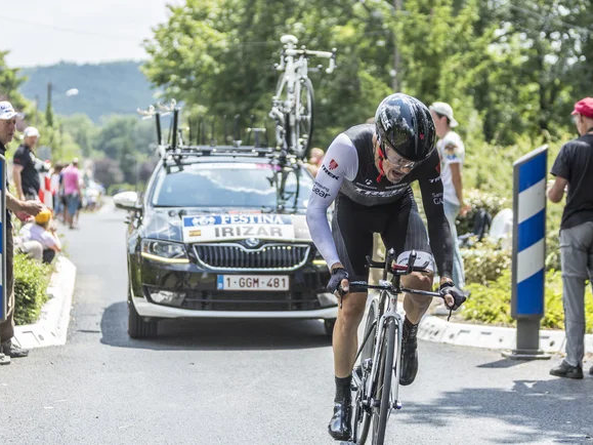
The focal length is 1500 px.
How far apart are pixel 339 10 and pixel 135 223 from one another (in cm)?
4282

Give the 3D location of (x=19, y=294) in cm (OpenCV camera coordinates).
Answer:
(-234, 61, 1268)

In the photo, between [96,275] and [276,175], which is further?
[96,275]

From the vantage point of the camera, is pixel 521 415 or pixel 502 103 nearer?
pixel 521 415

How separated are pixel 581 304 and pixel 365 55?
44.1 metres

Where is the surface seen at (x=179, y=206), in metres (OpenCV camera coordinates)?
(-1.06, -0.14, 13.57)

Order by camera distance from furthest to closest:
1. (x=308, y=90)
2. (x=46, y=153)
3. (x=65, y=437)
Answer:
1. (x=46, y=153)
2. (x=308, y=90)
3. (x=65, y=437)

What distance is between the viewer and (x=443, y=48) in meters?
36.9

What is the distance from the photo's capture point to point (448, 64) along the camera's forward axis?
121 ft

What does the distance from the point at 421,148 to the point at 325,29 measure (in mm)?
47533

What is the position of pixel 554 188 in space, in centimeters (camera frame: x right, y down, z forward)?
(187, -25, 1087)

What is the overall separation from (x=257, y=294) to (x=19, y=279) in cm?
207

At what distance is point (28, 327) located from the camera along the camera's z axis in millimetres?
12325

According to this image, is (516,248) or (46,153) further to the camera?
(46,153)

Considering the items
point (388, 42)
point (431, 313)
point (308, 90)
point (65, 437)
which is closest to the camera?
point (65, 437)

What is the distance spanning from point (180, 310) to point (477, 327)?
8.61 ft

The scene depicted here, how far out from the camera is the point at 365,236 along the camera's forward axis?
7.55m

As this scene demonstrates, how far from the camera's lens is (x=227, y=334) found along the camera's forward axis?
44.5 feet

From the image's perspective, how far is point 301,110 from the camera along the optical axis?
2044 centimetres

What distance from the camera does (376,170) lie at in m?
7.15

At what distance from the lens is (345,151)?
278 inches

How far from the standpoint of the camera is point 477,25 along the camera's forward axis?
5966cm

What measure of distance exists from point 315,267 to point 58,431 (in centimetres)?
473
